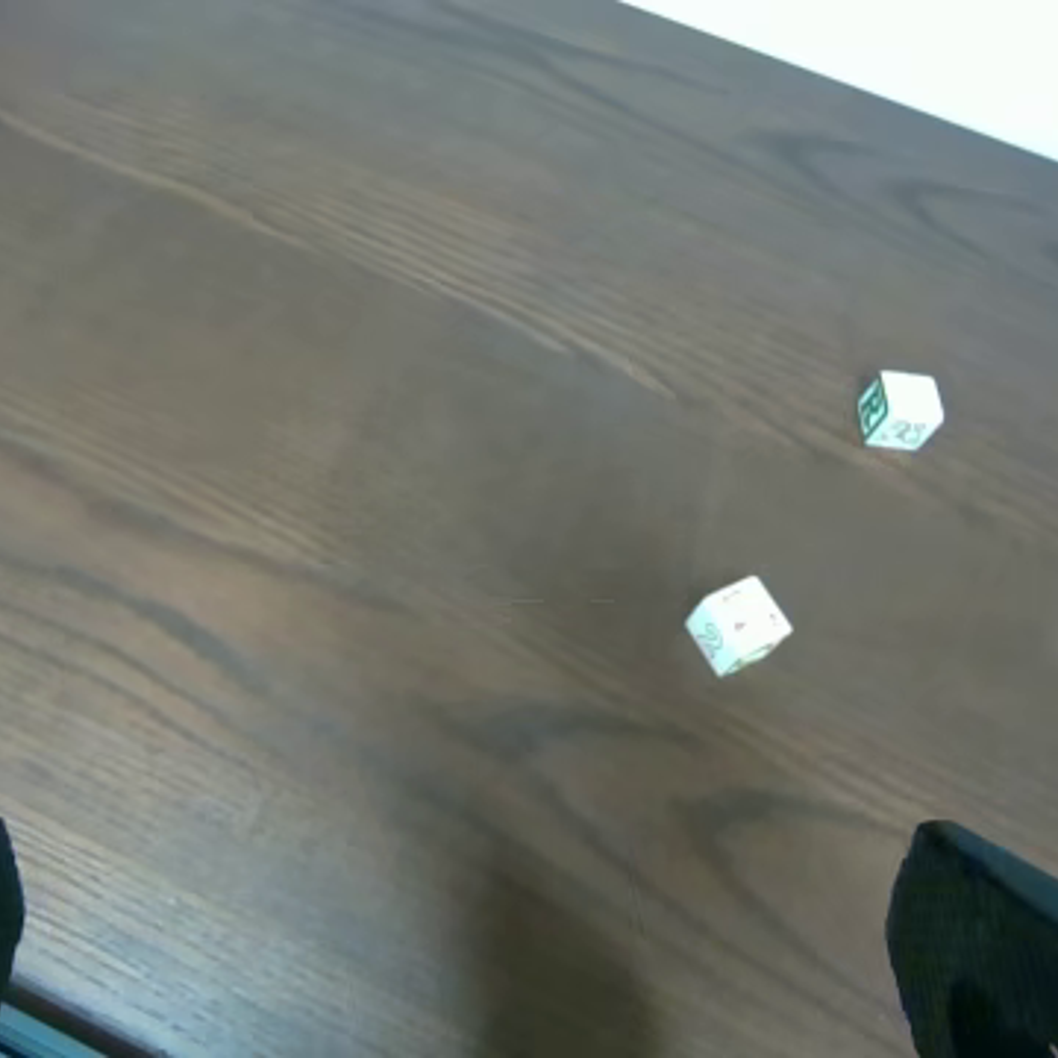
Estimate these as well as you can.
Looking at the white cube near x=739, y=627, how wide is it? Roughly is fine. roughly 4 centimetres
What's the depth to the white cube near x=739, y=627? Roughly is fine. roughly 43 centimetres
